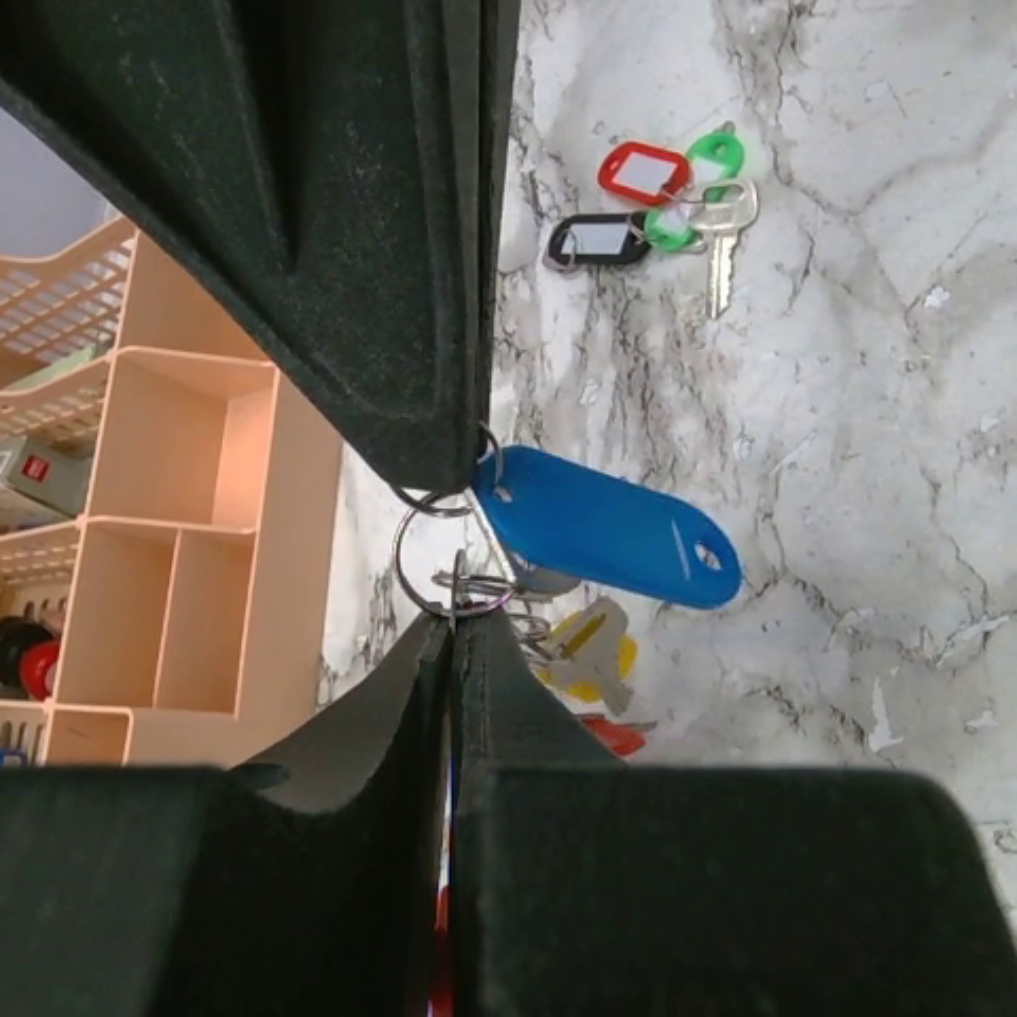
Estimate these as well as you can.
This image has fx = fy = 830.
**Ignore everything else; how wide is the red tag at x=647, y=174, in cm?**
2.2 centimetres.

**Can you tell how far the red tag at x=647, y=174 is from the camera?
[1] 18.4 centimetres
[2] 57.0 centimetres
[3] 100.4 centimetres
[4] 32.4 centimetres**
[4]

